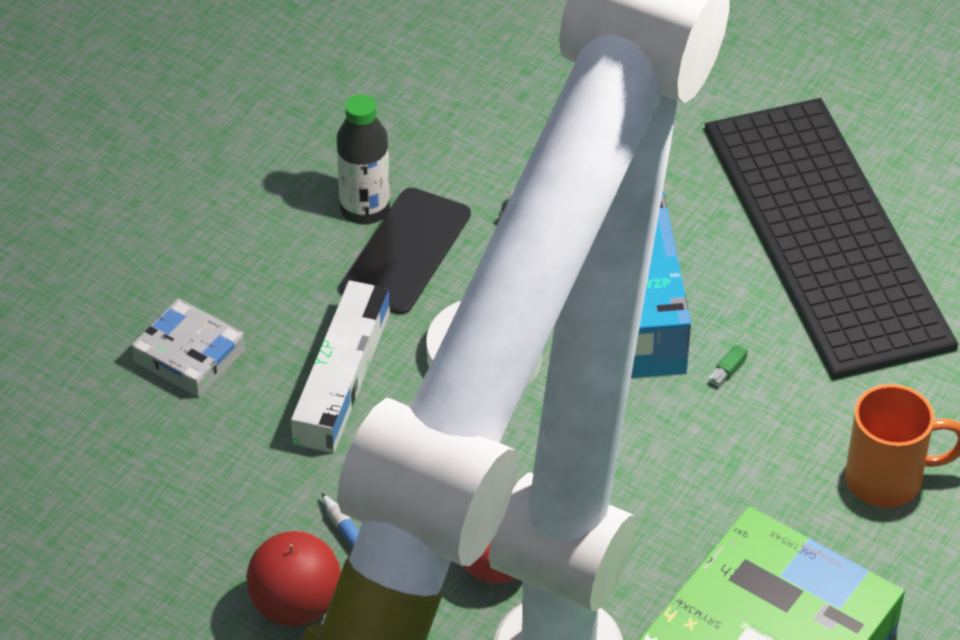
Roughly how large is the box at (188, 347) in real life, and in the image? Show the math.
Real size ≈ 8.5 cm
Edge pixels: (150, 326), (226, 368)
Apparent size = √((226 - 150)² + (368 - 326)²) = 87 px
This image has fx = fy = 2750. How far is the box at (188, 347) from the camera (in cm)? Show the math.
Depth = focal length × real size / apparent size = 2750 × 8.5 / 87 = 268.7 cm
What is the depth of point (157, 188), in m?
2.811
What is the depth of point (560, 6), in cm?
299.5
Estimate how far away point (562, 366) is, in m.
2.140
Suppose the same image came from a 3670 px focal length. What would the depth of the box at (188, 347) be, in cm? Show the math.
Depth = focal length × real size / apparent size = 3670 × 8.5 / 87 = 358.6 cm
